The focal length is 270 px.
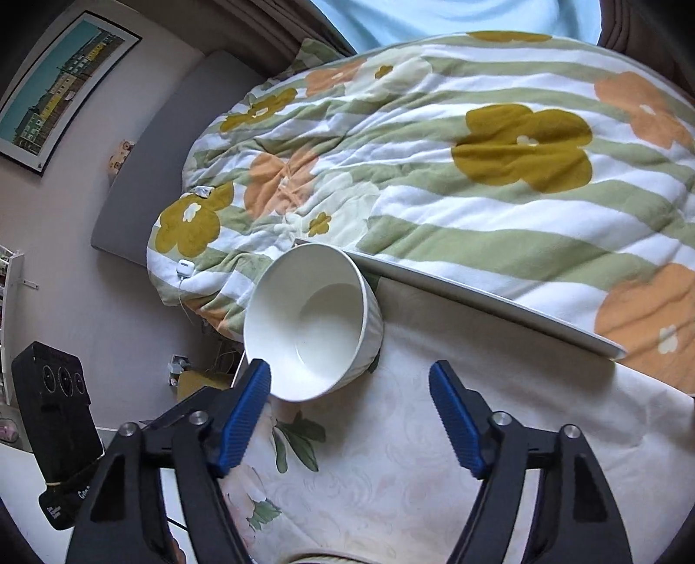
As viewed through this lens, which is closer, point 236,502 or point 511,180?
point 236,502

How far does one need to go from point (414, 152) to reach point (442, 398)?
1.587 feet

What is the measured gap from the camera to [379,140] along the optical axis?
1.654 feet

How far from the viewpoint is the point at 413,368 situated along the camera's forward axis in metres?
0.179

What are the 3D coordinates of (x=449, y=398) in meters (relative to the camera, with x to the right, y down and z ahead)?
(0.037, 0.038, 0.088)

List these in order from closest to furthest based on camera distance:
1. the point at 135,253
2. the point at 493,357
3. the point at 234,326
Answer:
the point at 493,357 → the point at 234,326 → the point at 135,253

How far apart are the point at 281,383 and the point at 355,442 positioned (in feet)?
0.242

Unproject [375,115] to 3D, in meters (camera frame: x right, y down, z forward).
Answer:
(0.066, -0.437, 0.535)

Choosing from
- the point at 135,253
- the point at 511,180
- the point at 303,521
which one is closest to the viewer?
the point at 303,521

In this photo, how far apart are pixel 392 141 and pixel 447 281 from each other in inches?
17.98

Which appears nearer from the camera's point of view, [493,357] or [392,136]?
[493,357]

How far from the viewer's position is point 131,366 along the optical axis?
0.871 metres

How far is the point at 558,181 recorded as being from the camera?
0.289 meters

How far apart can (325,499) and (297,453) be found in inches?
2.01

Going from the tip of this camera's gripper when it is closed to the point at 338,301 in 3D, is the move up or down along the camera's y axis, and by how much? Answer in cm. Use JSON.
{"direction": "up", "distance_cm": 3.2}

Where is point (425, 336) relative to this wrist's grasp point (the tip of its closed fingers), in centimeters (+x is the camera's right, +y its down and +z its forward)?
(5.3, -0.9, 5.0)

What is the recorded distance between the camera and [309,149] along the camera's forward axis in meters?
0.628

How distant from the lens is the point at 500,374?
0.473 feet

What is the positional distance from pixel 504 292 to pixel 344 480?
285mm

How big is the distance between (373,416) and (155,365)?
1.223 m

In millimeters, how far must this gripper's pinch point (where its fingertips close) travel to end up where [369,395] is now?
75

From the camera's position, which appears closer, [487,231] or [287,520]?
[287,520]

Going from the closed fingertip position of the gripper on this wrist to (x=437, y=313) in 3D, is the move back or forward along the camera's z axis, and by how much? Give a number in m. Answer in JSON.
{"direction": "forward", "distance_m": 0.046}

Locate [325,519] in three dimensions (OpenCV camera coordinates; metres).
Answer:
(-0.020, 0.197, 0.174)

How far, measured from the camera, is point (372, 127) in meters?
0.529

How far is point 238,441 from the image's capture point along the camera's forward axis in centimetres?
7.5

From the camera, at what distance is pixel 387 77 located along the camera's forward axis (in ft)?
1.668
